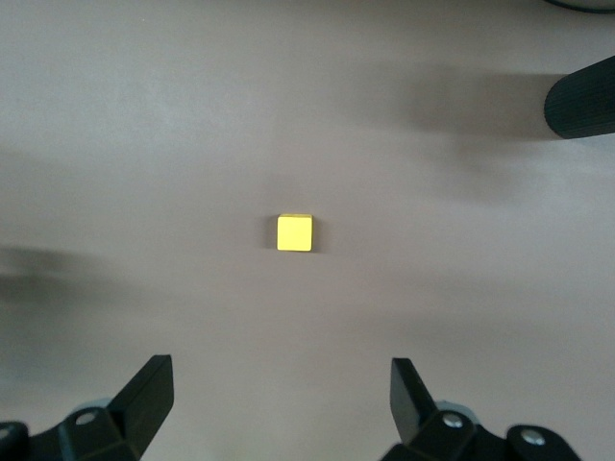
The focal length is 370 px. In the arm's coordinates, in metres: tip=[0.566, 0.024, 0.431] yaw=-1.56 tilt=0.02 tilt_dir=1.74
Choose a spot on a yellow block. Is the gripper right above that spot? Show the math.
Yellow block: at (293, 228)
Where the gripper would land: (306, 241)
Offset right in the picture ≈ -0.018 m
Offset up in the picture ≈ 0.020 m
Picture right, in the arm's axes = (cos(yaw), sin(yaw)) = (cos(-1.56), sin(-1.56)) = (0.011, -1.000)
Picture up, in the arm's axes = (-sin(yaw), cos(yaw)) = (1.000, 0.011)
Move = offset right × picture right + offset up × picture up = -0.018 × (0.011, -1.000) + 0.020 × (1.000, 0.011) = (0.020, 0.018) m
Goal = tip + move = (0.566, 0.024) + (0.020, 0.018) = (0.586, 0.042) m
Length of the move = √(0.020² + 0.018²) = 0.027 m
Lined up (within 0.02 m)? 0.027 ≥ 0.02, so no
